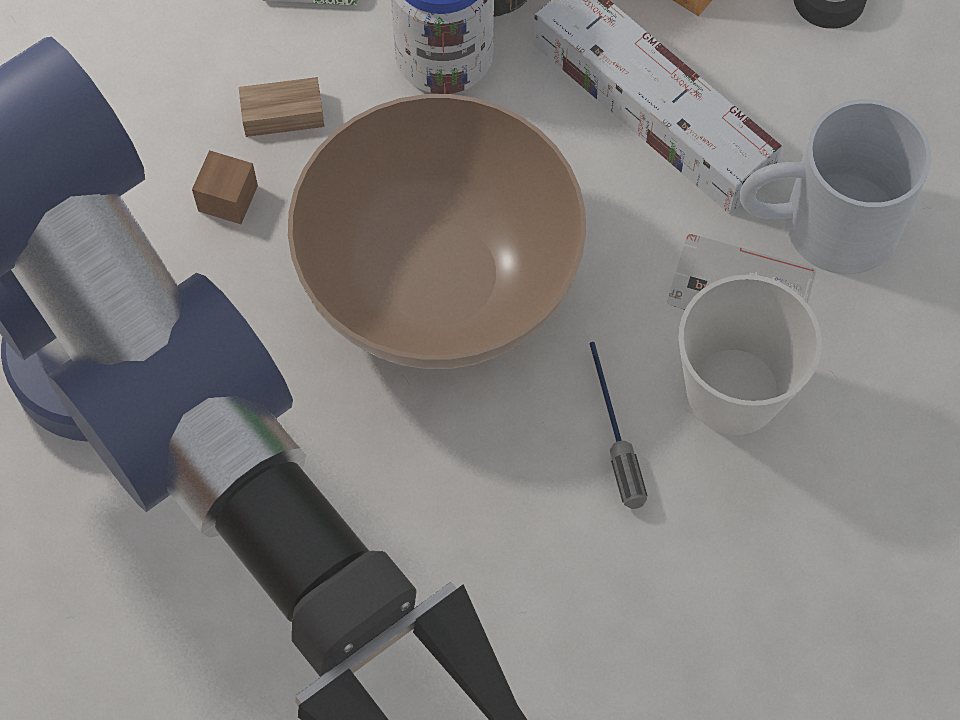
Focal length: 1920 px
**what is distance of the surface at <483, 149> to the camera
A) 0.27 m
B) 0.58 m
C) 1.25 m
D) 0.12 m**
C

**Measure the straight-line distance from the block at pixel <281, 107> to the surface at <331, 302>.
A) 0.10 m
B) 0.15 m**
B

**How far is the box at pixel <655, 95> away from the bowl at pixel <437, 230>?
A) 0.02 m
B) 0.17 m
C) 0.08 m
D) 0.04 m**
B

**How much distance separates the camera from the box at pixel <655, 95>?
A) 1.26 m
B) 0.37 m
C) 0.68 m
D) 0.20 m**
A

